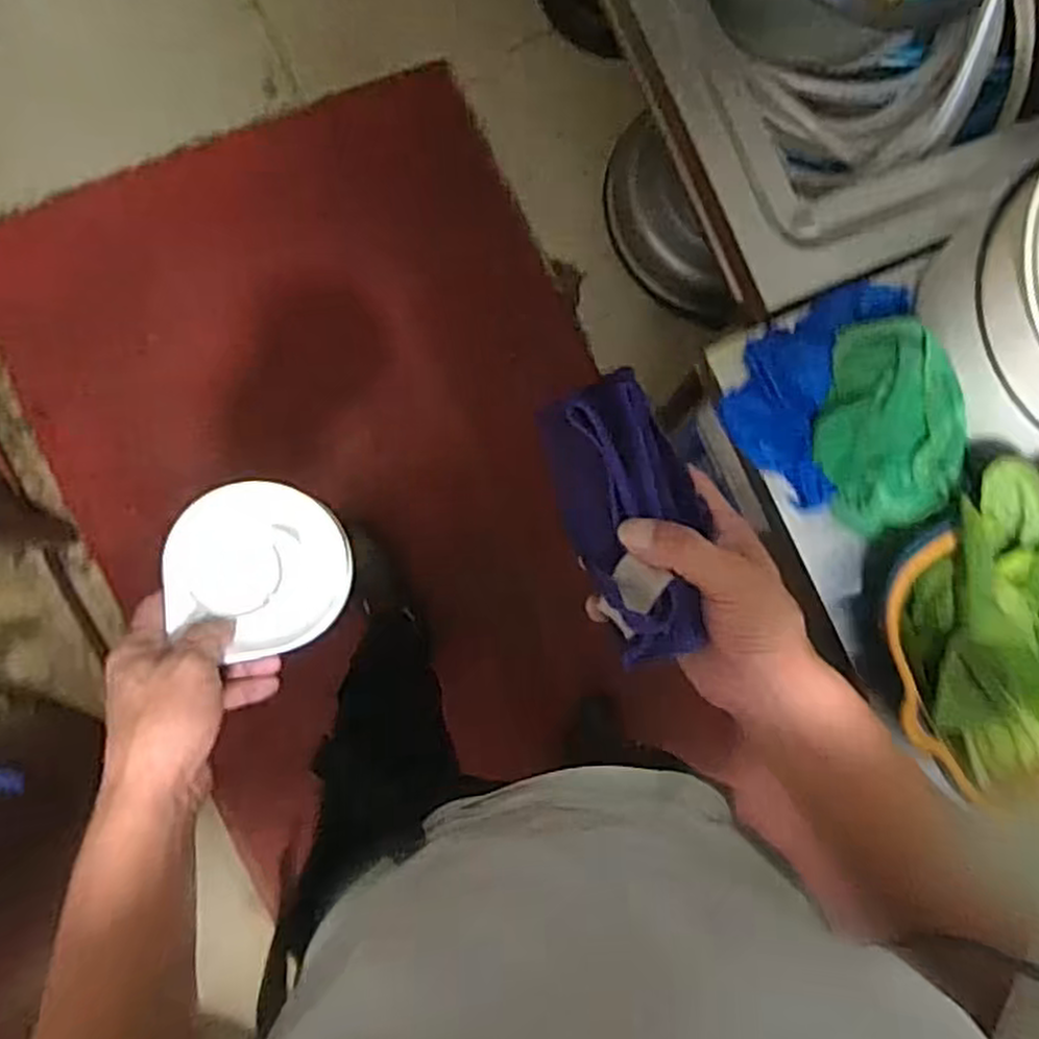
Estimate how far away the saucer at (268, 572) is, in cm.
50.7
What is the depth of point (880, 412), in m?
0.621
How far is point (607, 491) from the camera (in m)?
0.392
